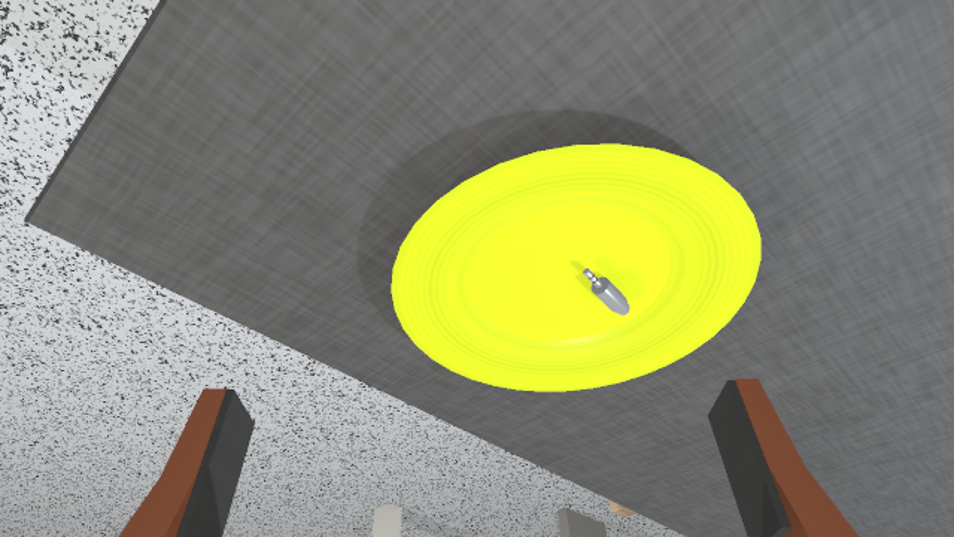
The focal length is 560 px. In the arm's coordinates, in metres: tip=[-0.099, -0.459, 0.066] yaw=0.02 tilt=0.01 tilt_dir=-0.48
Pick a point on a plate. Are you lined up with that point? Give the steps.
Plate: at (532, 254)
Spot straight below the gripper: (471, 101)
Offset right in the image ≈ 0.028 m
Offset up in the image ≈ -0.080 m
Image right, in the arm's axes = (cos(yaw), sin(yaw)) = (cos(0.02), sin(0.02)) = (1.000, 0.020)
Image up, in the arm's axes = (-sin(yaw), cos(yaw)) = (-0.020, 1.000)
Move = offset right × image right + offset up × image up = 0.028 × (1.000, 0.020) + (-0.080) × (-0.020, 1.000) = (0.030, -0.079) m
Target = tip + move = (-0.099, -0.459) + (0.030, -0.079) = (-0.069, -0.538) m
Distance to move = √(0.030² + (-0.079)²) = 0.085 m
Lined up (within 0.02 m)? 0.085 ≥ 0.02, so no
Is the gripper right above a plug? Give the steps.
Plug: at (607, 293)
Spot straight below the gripper: (471, 101)
Offset right in the image ≈ 0.065 m
Offset up in the image ≈ -0.098 m
Image right, in the arm's axes = (cos(yaw), sin(yaw)) = (cos(0.02), sin(0.02)) = (1.000, 0.020)
Image up, in the arm's axes = (-sin(yaw), cos(yaw)) = (-0.020, 1.000)
Move = offset right × image right + offset up × image up = 0.065 × (1.000, 0.020) + (-0.098) × (-0.020, 1.000) = (0.067, -0.097) m
Target = tip + move = (-0.099, -0.459) + (0.067, -0.097) = (-0.032, -0.556) m
Distance to move = √(0.067² + (-0.097)²) = 0.118 m
Lined up (within 0.02 m)? 0.118 ≥ 0.02, so no
